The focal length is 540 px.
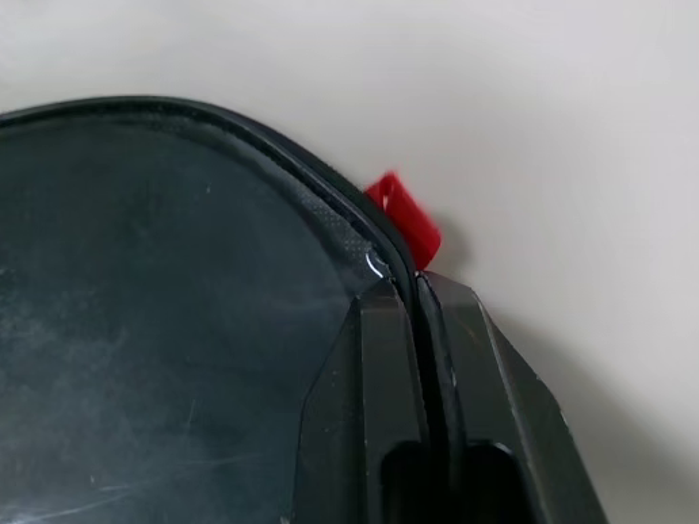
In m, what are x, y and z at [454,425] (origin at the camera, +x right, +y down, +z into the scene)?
(0.013, 0.020, 0.064)

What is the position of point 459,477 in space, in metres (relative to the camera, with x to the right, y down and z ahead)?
(0.013, 0.025, 0.063)

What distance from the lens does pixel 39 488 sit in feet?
0.33

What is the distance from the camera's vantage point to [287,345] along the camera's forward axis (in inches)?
3.97

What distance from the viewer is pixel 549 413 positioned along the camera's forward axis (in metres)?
0.07

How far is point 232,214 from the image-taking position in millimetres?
111

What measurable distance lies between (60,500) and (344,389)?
66mm

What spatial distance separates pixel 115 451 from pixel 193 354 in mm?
22

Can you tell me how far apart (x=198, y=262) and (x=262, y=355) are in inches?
0.95

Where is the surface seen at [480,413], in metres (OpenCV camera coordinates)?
(0.016, 0.018, 0.064)

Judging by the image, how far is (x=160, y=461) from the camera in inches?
3.88

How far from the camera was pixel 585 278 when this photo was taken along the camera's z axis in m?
0.12

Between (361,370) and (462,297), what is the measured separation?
21 millimetres

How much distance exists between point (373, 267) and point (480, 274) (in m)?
0.03

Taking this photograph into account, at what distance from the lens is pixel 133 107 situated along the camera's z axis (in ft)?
0.41

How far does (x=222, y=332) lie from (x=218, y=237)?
0.02 meters

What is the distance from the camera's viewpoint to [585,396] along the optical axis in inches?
4.42

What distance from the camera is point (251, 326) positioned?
0.339 ft
